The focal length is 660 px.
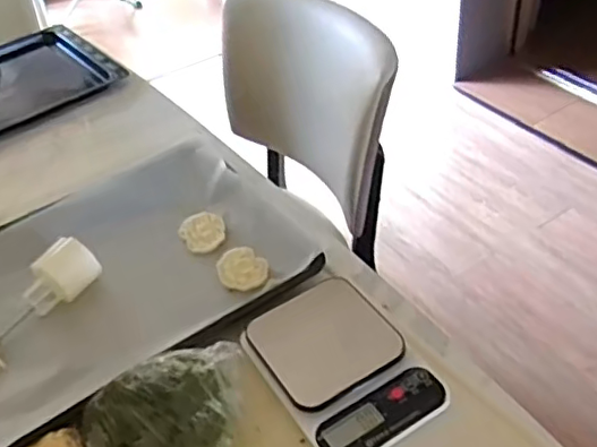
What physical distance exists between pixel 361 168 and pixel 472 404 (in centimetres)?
46.2

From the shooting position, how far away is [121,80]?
1092 millimetres

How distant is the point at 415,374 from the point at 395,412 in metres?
0.045

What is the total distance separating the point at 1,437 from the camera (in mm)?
593

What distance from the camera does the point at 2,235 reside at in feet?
2.555

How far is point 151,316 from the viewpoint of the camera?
28.14 inches

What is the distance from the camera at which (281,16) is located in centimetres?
110.6

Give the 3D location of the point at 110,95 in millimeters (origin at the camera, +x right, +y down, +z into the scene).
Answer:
(-305, -208, 1053)

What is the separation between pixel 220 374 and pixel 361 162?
1.594 feet

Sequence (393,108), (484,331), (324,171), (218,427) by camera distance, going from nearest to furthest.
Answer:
(218,427) < (324,171) < (484,331) < (393,108)

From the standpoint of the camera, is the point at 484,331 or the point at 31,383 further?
the point at 484,331

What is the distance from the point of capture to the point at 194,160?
0.862 meters

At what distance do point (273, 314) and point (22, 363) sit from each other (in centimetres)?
26.2

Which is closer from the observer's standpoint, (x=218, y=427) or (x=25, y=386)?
(x=218, y=427)

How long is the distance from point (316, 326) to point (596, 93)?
1803 mm

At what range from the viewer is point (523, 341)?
153.0 centimetres

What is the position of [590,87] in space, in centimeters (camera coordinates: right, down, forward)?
(95.4, -44.6, 214.5)

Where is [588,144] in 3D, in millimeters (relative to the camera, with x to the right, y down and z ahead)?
(928, -256, 2111)

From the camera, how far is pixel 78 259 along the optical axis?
2.346 feet

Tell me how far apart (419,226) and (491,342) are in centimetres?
42.0

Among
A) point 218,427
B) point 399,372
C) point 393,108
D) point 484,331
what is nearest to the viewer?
point 218,427

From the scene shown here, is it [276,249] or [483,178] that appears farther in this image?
[483,178]

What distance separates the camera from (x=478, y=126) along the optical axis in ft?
7.008
